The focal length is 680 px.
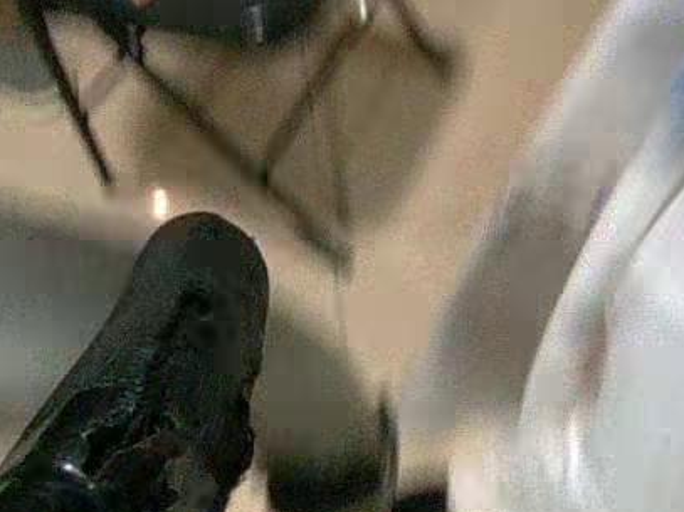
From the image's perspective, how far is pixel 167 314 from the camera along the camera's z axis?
7.7 centimetres

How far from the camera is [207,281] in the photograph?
0.277 ft

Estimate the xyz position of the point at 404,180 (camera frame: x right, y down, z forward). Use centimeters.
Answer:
(8.9, -10.7, 95.5)

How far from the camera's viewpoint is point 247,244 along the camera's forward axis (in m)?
0.10

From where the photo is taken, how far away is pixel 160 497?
0.07 meters

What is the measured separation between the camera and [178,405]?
69 millimetres

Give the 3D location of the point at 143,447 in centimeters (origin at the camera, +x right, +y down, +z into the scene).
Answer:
(-1.8, 1.8, 6.6)

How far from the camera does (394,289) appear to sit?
0.87 metres

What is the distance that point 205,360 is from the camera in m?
0.07

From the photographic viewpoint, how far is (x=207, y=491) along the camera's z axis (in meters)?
0.07

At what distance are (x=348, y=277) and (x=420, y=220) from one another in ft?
0.41

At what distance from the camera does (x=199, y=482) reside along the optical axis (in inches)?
2.73

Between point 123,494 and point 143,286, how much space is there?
1.03 inches

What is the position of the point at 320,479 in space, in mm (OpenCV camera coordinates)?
(-12, 128, 400)
